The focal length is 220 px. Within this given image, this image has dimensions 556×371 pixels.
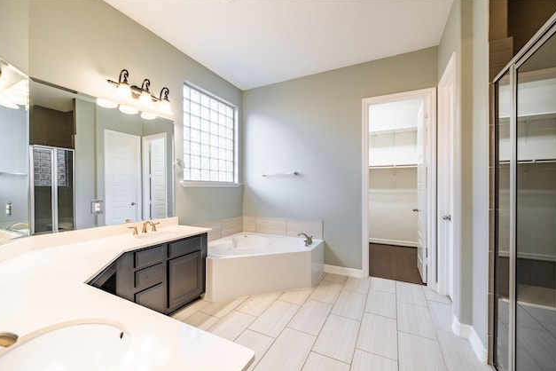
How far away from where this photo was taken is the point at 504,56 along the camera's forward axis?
1371 mm

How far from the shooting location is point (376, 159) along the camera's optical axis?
4554mm

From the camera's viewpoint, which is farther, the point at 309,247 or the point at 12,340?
the point at 309,247

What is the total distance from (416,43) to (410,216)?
3062mm

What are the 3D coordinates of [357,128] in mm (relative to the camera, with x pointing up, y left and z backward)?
(749, -1043, -2847)

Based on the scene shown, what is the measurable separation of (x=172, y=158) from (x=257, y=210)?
1536 millimetres

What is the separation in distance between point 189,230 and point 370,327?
1905 millimetres

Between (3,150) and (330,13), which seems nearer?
(3,150)

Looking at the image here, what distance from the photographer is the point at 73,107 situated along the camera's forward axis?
1.73m

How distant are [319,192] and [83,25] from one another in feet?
9.58

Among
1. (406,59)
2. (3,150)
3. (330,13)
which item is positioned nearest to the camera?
(3,150)

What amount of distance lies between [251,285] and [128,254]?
1.28 m

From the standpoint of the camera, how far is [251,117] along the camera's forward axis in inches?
140

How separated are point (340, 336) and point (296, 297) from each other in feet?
2.20

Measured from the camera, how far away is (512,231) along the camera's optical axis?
1230 millimetres

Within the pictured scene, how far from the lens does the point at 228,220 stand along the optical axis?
3290 mm

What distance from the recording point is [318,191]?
307 centimetres

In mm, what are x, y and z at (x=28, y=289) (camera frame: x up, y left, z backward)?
(-450, 1077, -918)

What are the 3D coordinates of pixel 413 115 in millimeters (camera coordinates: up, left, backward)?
(1216, -2369, -3809)

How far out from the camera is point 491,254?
138 centimetres

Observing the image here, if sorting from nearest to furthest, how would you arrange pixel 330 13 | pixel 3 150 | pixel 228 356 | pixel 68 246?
pixel 228 356 < pixel 3 150 < pixel 68 246 < pixel 330 13

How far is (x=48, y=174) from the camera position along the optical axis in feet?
5.11

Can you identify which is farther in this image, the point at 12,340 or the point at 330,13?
the point at 330,13
